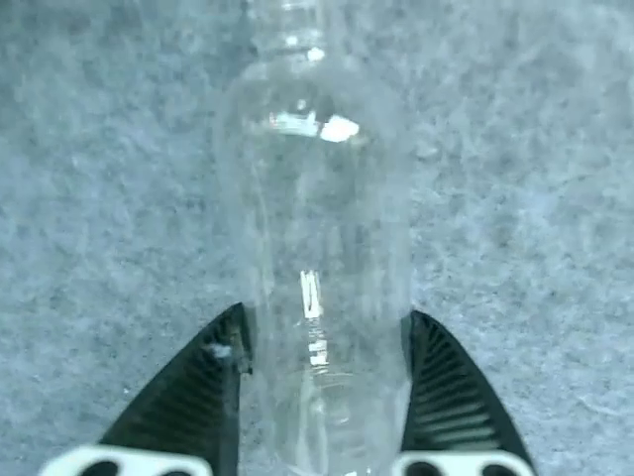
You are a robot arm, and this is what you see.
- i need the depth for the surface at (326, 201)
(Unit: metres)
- about 0.116 metres
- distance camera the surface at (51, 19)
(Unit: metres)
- about 0.106 metres
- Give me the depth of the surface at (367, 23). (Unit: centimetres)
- about 10.4 centimetres
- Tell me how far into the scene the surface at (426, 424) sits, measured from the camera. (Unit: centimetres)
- about 8.5 centimetres
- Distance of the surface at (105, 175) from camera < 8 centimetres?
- no
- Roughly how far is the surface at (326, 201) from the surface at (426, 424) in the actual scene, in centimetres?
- about 5.8 centimetres
